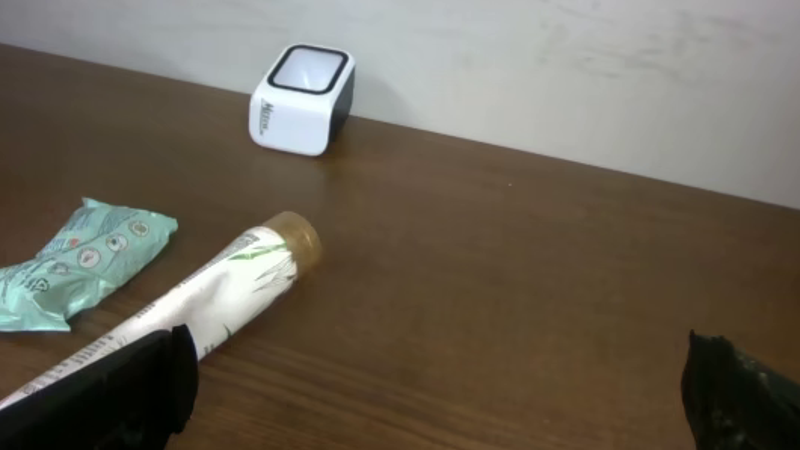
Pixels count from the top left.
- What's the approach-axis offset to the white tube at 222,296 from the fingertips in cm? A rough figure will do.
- roughly 16 cm
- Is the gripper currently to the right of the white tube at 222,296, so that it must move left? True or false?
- true
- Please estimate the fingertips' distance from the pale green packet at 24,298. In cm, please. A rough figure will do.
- roughly 24 cm
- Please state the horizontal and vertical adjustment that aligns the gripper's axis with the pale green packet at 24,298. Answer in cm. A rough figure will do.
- left by 20 cm; down by 8 cm
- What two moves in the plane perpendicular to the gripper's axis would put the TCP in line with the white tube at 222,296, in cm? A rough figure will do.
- left by 12 cm; down by 11 cm
